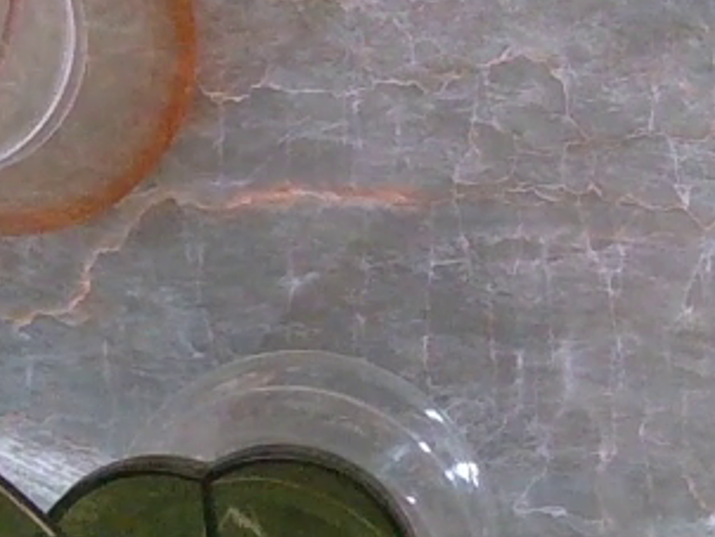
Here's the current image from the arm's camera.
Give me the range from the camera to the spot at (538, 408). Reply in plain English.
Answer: Along the camera's viewing axis, the spot at (538, 408) is 26.2 cm out.
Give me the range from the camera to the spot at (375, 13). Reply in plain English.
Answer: Along the camera's viewing axis, the spot at (375, 13) is 26.0 cm out.
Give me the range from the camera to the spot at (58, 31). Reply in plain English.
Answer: Along the camera's viewing axis, the spot at (58, 31) is 17.6 cm out.
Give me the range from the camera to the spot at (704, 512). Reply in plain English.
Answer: Along the camera's viewing axis, the spot at (704, 512) is 25.9 cm out.
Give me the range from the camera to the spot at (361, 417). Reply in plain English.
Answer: Along the camera's viewing axis, the spot at (361, 417) is 26.6 cm out.
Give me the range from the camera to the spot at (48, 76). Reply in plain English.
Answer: Along the camera's viewing axis, the spot at (48, 76) is 17.6 cm out.
